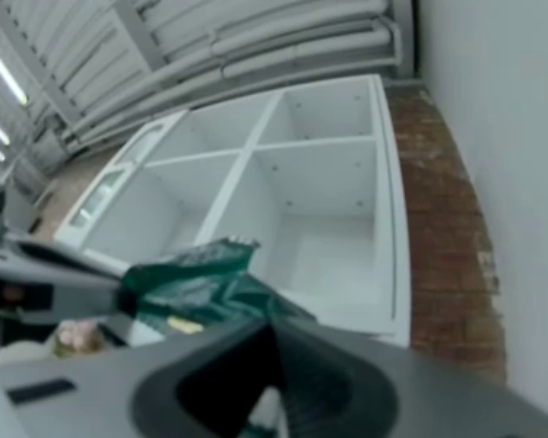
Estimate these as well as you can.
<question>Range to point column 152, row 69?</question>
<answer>1445 mm</answer>
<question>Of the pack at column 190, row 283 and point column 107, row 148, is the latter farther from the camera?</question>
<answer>Yes</answer>
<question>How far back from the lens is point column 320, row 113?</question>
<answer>649 mm</answer>
